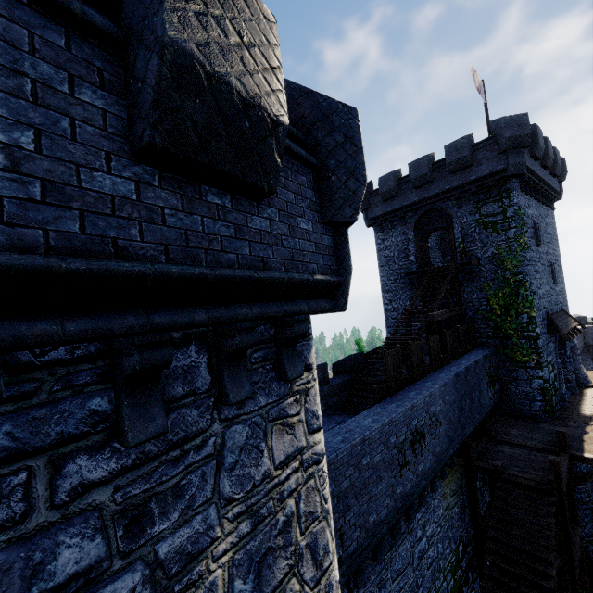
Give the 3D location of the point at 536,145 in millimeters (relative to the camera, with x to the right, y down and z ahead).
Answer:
(14187, -8918, 17562)

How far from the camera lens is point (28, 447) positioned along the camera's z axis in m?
1.91

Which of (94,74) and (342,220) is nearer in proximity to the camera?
(94,74)

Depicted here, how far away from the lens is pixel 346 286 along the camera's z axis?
4.61 m

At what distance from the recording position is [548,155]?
1912 cm

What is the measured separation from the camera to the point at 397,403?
10094mm

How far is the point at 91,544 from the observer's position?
2.12 m

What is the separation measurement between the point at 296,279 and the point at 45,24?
276 cm

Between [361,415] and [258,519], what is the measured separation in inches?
259

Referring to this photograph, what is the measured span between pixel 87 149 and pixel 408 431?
10.6 metres

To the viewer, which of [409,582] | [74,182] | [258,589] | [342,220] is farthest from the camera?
[409,582]

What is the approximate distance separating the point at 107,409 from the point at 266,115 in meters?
2.84

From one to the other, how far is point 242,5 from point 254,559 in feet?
18.1

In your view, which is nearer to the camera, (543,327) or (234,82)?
(234,82)

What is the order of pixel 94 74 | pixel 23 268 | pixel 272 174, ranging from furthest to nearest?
pixel 272 174 > pixel 94 74 > pixel 23 268

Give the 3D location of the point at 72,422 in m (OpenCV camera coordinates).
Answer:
(-1.59, 0.89, 2.11)

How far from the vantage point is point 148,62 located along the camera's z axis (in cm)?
200

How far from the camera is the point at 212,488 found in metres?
2.96

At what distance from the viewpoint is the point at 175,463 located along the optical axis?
2.68 metres

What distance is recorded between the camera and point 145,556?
2.39 metres

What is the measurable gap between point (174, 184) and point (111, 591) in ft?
10.3

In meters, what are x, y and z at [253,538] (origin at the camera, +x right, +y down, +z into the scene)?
(-0.48, 2.69, 3.30)

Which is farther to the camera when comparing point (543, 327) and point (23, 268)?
point (543, 327)
